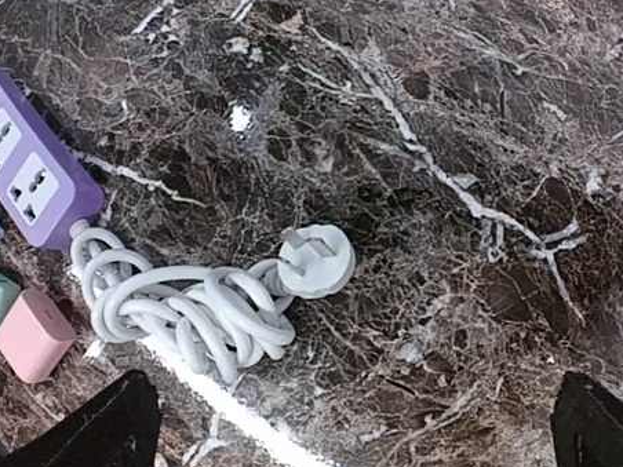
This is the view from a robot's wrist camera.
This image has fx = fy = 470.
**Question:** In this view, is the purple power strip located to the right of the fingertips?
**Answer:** nope

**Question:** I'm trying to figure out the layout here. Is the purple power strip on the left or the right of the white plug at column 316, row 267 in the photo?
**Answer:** left

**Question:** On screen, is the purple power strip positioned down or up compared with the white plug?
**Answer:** up

